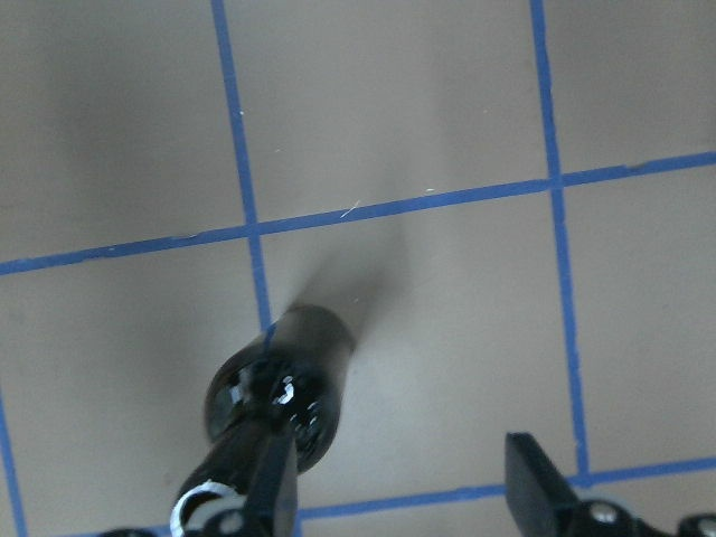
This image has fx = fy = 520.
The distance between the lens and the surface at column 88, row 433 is 0.436 m.
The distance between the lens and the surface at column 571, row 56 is 0.392 m.
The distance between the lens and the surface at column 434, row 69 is 0.398 m.
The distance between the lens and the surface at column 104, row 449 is 0.436 m.
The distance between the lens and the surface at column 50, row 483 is 0.441 m.
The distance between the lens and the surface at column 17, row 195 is 0.422 m.
